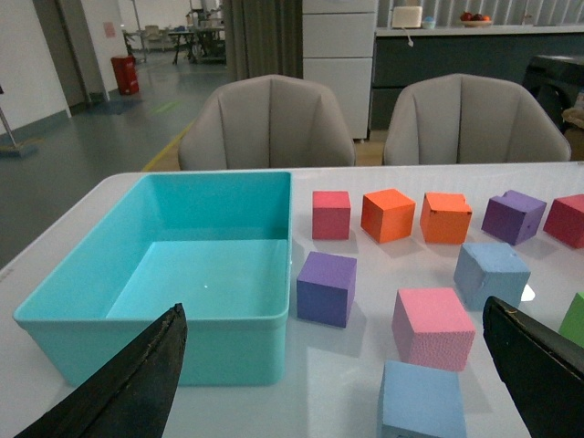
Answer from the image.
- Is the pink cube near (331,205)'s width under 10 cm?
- Yes.
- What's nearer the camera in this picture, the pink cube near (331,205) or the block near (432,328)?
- Closer: the block
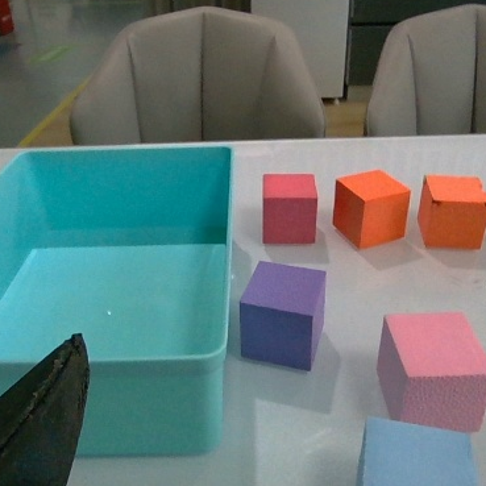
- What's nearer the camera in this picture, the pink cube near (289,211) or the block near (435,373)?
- Closer: the block
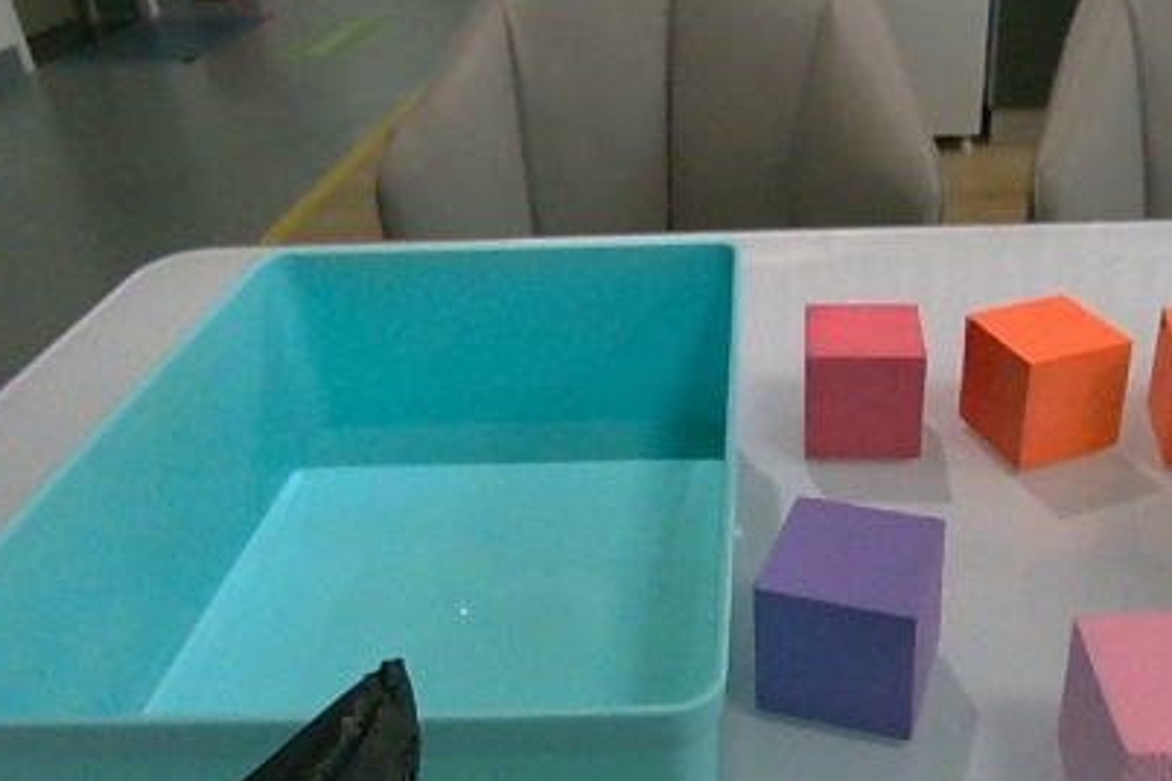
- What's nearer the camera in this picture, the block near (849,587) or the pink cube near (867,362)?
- Closer: the block
